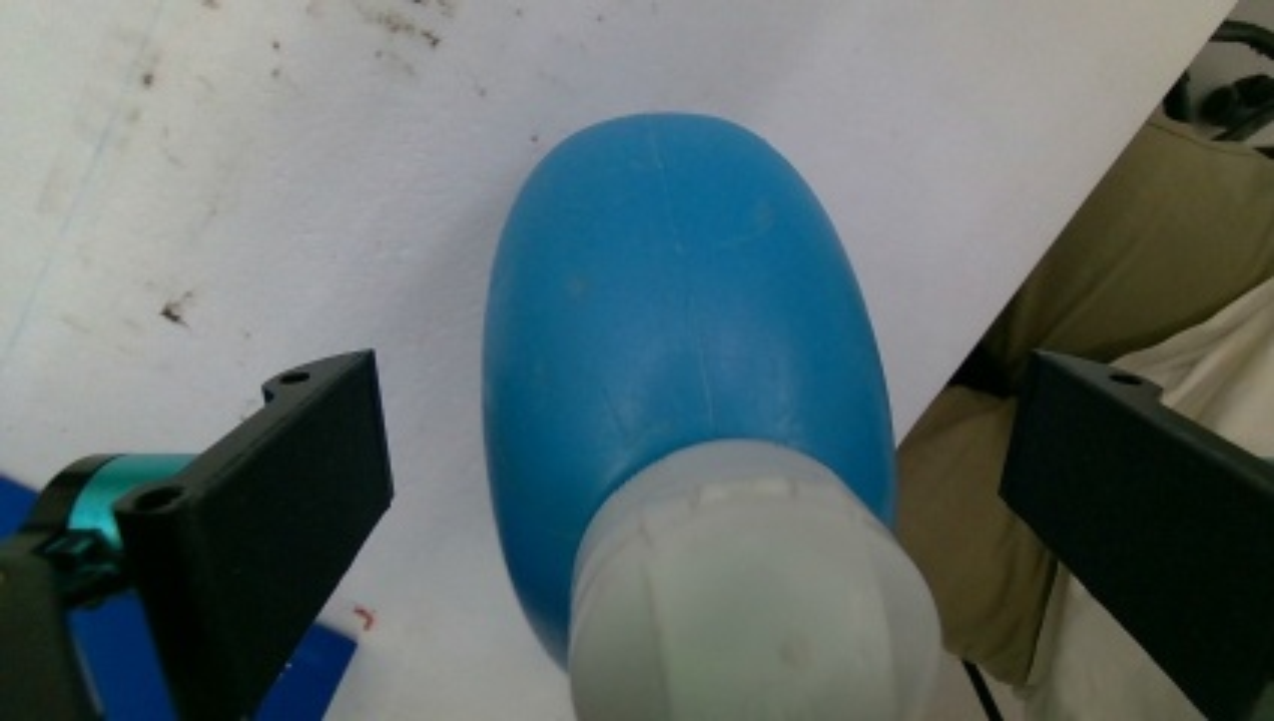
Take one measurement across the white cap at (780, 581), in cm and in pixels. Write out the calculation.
Physical size ≈ 2.7 cm
Opposite edges: (575, 581), (920, 581)
Apparent size = 920 - 575 = 345 px
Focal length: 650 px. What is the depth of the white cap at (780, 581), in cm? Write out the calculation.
Distance from the camera = focal length × physical size / apparent size = 650 × 2.7 / 345 = 5.1 cm
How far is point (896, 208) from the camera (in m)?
0.238
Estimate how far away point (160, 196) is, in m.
0.215
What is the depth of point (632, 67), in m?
0.218
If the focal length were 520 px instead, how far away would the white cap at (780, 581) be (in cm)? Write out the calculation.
Distance from the camera = focal length × physical size / apparent size = 520 × 2.7 / 345 = 4.1 cm
